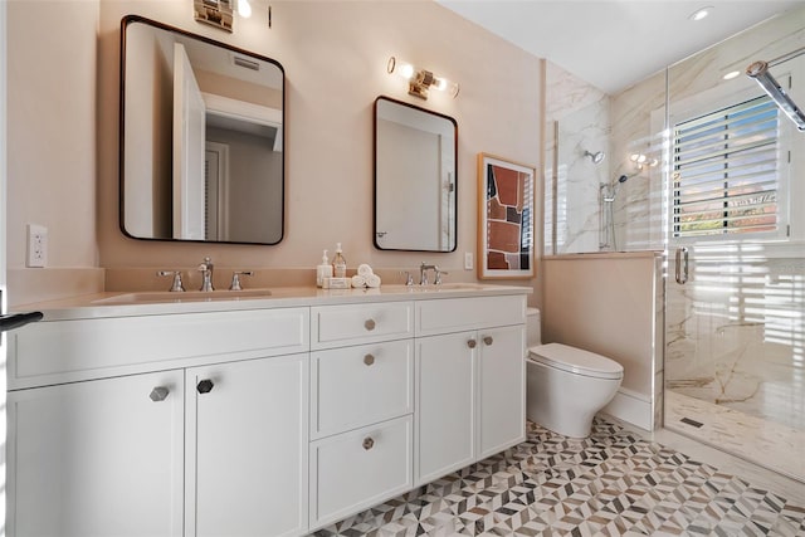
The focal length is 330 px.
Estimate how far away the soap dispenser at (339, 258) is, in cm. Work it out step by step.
Edges: (339, 243), (339, 277)
Physical size ≈ 16.3 cm
Size in the image = 277 - 243 = 34 px
Depth = focal length × physical size / size in the image = 330 × 16.3 / 34 = 158.2 cm
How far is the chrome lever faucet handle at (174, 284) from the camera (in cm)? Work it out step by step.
Edges: (156, 275), (182, 275)
Physical size ≈ 9.6 cm
Size in the image = 182 - 156 = 26 px
Depth = focal length × physical size / size in the image = 330 × 9.6 / 26 = 121.8 cm
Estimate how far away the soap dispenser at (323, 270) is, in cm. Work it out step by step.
Edges: (323, 250), (323, 285)
Physical size ≈ 16.0 cm
Size in the image = 285 - 250 = 35 px
Depth = focal length × physical size / size in the image = 330 × 16.0 / 35 = 150.9 cm
